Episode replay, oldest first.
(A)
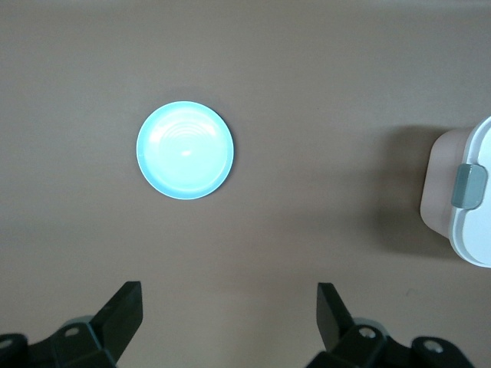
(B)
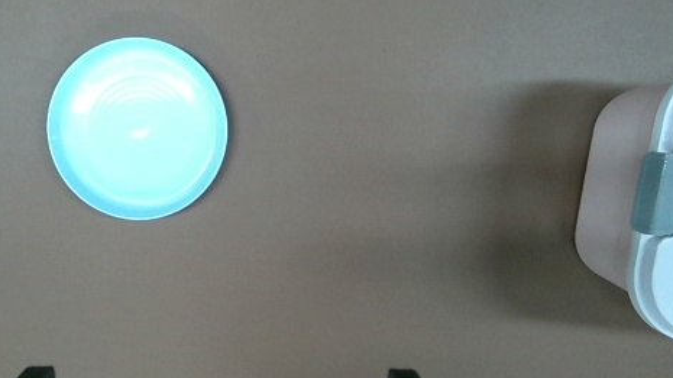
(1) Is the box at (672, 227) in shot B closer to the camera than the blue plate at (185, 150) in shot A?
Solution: yes
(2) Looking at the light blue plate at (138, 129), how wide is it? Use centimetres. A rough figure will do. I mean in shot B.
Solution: around 19 cm
